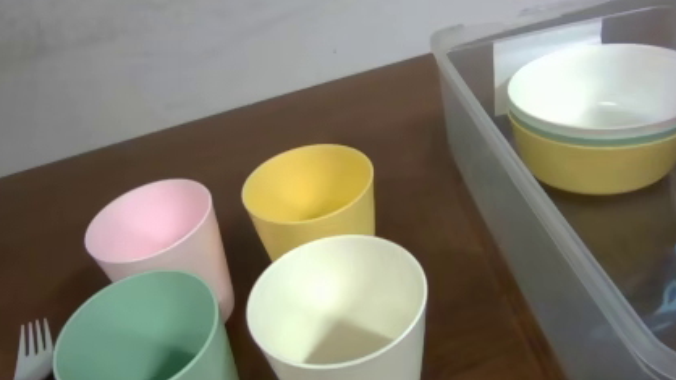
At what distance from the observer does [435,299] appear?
32.2cm

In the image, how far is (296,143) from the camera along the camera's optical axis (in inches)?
20.42

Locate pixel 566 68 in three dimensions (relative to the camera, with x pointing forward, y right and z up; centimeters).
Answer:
(41.5, 17.2, 9.1)

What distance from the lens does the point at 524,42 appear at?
40.9 cm

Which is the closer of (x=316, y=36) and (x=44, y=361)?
(x=44, y=361)

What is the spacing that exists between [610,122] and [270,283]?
0.29 metres

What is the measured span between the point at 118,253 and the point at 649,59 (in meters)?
0.37

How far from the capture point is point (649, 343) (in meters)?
0.17

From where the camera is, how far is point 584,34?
1.341 ft

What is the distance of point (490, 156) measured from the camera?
29.2cm

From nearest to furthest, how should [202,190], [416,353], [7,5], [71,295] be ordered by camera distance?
[416,353]
[202,190]
[71,295]
[7,5]

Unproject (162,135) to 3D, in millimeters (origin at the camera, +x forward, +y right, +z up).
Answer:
(596, -202, 63)

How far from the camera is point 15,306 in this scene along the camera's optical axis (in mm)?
387

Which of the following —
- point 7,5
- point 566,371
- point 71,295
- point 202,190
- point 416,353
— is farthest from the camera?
point 7,5

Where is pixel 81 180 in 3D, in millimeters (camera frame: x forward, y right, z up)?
(543, -273, 10)

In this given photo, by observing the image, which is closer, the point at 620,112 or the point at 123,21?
the point at 620,112

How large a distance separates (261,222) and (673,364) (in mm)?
194

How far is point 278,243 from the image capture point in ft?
0.95

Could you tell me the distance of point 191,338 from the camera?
27.7 centimetres

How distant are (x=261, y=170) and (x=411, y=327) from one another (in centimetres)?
15.2

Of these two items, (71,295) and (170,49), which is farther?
(170,49)

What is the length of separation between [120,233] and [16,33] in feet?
1.09

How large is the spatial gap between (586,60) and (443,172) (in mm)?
129
